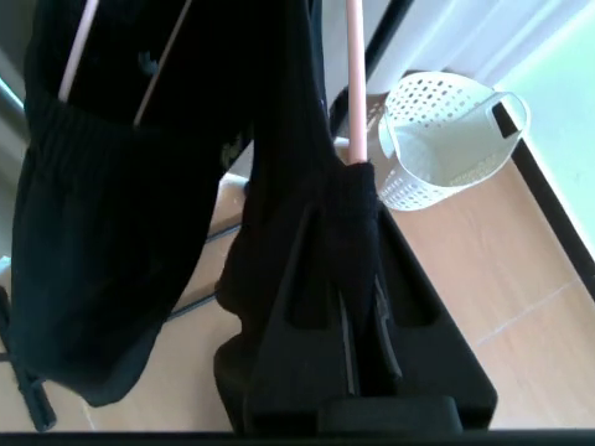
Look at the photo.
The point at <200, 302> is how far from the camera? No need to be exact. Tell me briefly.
Around 1.2 metres.
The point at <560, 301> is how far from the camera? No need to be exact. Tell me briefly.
Around 1.4 metres.
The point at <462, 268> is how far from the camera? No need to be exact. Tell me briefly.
Around 1.4 metres.
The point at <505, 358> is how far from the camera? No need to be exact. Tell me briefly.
Around 1.3 metres.
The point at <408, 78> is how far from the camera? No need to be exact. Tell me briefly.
Around 1.2 metres.
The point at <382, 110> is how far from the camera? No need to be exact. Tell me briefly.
Around 1.2 metres.
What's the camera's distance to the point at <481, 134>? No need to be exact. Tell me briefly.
1.3 metres.
